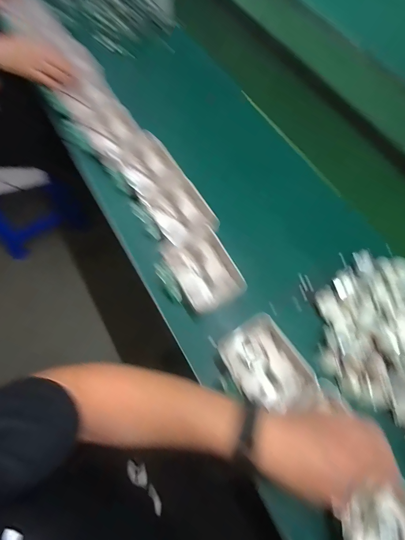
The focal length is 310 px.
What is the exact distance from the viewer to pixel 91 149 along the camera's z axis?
0.63 meters

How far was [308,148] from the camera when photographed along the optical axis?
0.83m

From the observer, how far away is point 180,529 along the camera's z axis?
0.50 meters

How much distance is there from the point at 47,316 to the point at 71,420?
114.0 cm

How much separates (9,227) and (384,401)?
4.620 ft

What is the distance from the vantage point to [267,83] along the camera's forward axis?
2.728 feet

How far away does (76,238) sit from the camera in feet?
4.40

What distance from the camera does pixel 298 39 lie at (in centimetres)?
77.0

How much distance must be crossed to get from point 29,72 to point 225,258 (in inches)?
25.18

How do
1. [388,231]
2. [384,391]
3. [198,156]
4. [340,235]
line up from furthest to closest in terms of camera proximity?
[198,156], [340,235], [388,231], [384,391]

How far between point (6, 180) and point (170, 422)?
3.506 ft

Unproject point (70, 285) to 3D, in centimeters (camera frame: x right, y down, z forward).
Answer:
(-58.2, 6.9, 135.6)

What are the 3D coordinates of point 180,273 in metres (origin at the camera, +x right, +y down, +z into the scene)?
(-0.038, 0.006, 0.539)

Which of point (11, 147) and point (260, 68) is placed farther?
point (11, 147)

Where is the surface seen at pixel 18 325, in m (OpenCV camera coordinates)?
(-0.763, 0.232, 1.275)

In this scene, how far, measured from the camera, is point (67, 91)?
0.66 metres

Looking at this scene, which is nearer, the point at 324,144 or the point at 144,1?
the point at 324,144

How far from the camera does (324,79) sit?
0.79 metres

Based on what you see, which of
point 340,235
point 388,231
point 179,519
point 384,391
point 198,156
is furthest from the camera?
point 198,156

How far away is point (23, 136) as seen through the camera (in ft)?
3.47

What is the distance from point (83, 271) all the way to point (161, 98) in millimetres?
847

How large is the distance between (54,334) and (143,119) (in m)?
0.97

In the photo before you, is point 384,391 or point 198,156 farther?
point 198,156
